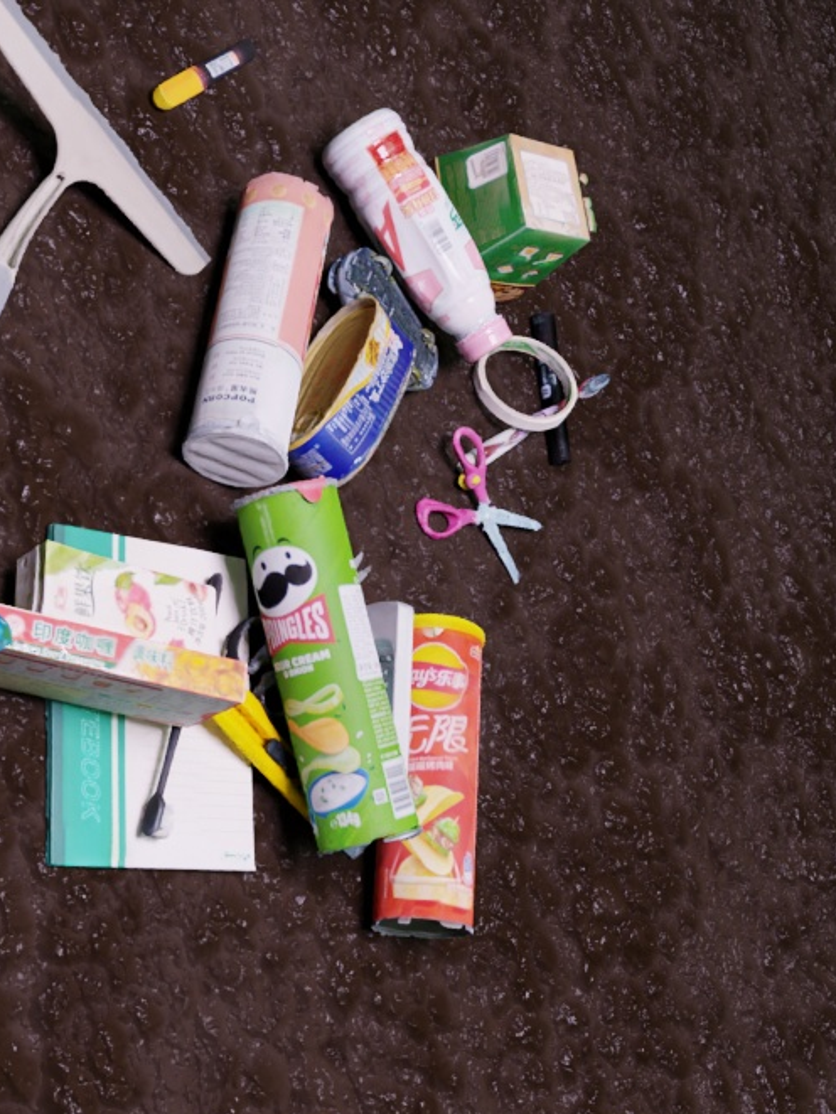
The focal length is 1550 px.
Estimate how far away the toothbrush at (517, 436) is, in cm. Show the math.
Edges: (452, 444), (610, 382)
Actual span parallel to the image plane ~ 13.8 cm
Span in the image = sqrt((610 - 452)**2 + (444 - 382)**2) = 170 px
Distance from the camera = focal length * actual span / span in the image = 1550 * 13.8 / 170 = 125.8 cm
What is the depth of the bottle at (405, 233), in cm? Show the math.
Edges: (349, 125), (496, 344)
Actual span parallel to the image plane ~ 20.1 cm
Span in the image = sqrt((496 - 349)**2 + (344 - 125)**2) = 264 px
Distance from the camera = focal length * actual span / span in the image = 1550 * 20.1 / 264 = 118.0 cm
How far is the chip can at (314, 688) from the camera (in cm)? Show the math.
Edges: (280, 485), (371, 842)
Actual span parallel to the image plane ~ 23.7 cm
Span in the image = sqrt((371 - 280)**2 + (842 - 485)**2) = 368 px
Distance from the camera = focal length * actual span / span in the image = 1550 * 23.7 / 368 = 99.8 cm
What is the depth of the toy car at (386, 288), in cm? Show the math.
Edges: (338, 257), (436, 378)
Actual span parallel to the image plane ~ 11.7 cm
Span in the image = sqrt((436 - 338)**2 + (378 - 257)**2) = 156 px
Distance from the camera = focal length * actual span / span in the image = 1550 * 11.7 / 156 = 116.2 cm
